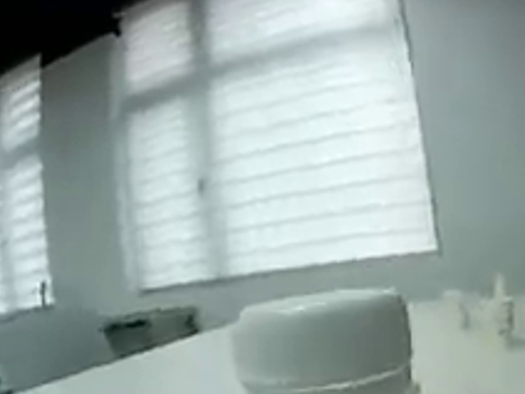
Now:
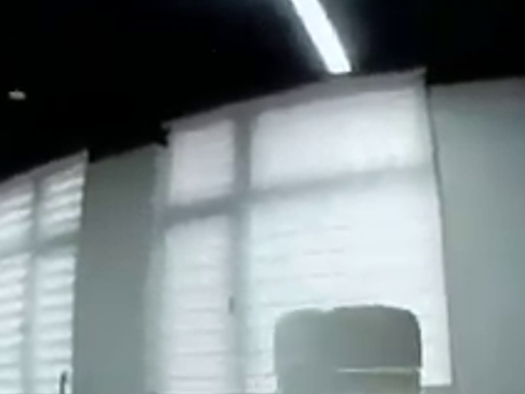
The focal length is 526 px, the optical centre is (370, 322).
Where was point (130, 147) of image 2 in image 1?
[82, 43]
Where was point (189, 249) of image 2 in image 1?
[152, 136]
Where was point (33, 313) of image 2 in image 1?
[7, 228]
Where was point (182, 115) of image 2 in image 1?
[132, 1]
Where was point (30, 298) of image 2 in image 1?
[3, 214]
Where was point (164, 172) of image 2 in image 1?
[119, 62]
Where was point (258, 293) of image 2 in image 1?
[227, 171]
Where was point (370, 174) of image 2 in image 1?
[334, 37]
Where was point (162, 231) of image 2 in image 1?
[123, 123]
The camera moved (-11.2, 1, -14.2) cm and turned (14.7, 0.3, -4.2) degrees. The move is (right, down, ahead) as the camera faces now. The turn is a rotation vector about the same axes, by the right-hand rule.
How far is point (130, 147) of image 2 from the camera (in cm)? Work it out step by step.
In image 1: (82, 43)
Lens distortion: too large to triangulate
Depth ≈ 313.0 cm
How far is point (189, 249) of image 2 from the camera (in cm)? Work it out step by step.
In image 1: (152, 136)
Lens distortion: too large to triangulate
Depth ≈ 295.4 cm
